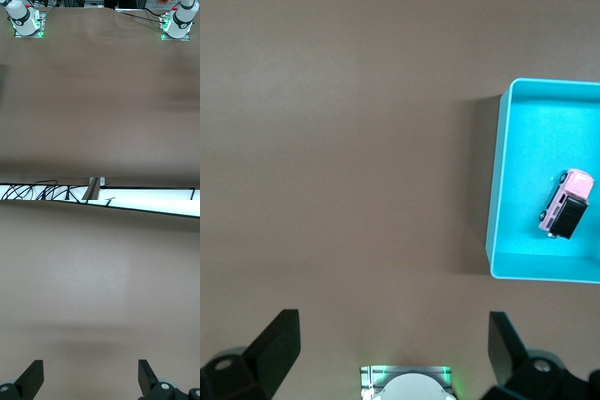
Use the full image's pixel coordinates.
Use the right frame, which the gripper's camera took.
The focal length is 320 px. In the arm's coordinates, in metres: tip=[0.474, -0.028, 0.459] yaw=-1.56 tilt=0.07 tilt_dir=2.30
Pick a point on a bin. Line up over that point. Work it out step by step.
Bin: at (498, 183)
Spot straight below the gripper: (423, 193)
Offset right in the picture ≈ 0.122 m
Offset up in the picture ≈ 0.028 m
Picture right, in the arm's axes = (cos(yaw), sin(yaw)) = (cos(-1.56), sin(-1.56)) = (0.011, -1.000)
Picture up, in the arm's axes = (-sin(yaw), cos(yaw)) = (1.000, 0.011)
Move = offset right · picture right + offset up · picture up = 0.122 · (0.011, -1.000) + 0.028 · (1.000, 0.011) = (0.029, -0.122) m
Goal = tip + move = (0.474, -0.028) + (0.029, -0.122) = (0.503, -0.150) m
Distance to move = √(0.029² + (-0.122)²) = 0.125 m
Lined up to begin with (within 0.02 m)? 0.125 ≥ 0.02, so no
